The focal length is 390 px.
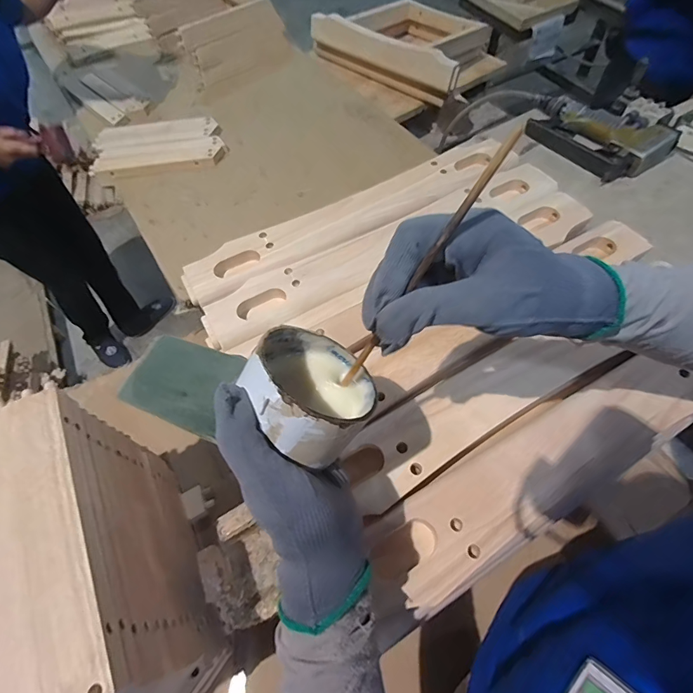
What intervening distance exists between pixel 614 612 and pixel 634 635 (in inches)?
1.00

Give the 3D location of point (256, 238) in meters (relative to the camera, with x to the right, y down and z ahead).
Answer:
(-0.117, -0.140, 0.508)

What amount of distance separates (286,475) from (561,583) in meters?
0.305

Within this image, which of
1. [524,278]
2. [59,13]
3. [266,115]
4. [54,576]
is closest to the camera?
[524,278]

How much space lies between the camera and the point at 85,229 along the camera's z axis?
1.436 meters

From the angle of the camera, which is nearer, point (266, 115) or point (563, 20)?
point (266, 115)

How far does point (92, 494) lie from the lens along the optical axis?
36.7 cm

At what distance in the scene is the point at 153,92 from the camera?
1182 millimetres

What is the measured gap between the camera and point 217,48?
1.111m

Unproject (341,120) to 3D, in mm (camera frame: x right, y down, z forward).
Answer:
(-12, -566, 981)

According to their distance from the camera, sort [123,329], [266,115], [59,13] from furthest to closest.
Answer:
[123,329]
[59,13]
[266,115]

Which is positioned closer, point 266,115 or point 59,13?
point 266,115

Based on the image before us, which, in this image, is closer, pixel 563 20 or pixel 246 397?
pixel 246 397

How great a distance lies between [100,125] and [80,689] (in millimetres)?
1296

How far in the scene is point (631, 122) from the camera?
0.781 meters

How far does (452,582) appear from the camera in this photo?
0.984 feet

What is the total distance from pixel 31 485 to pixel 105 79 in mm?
1368

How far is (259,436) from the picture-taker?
0.215 meters

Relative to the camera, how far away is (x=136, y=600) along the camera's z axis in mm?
351

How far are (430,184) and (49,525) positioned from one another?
1.864 feet

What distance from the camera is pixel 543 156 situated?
682mm

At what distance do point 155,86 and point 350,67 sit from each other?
59.2cm

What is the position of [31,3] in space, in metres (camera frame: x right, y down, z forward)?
(-0.872, -0.949, 1.086)
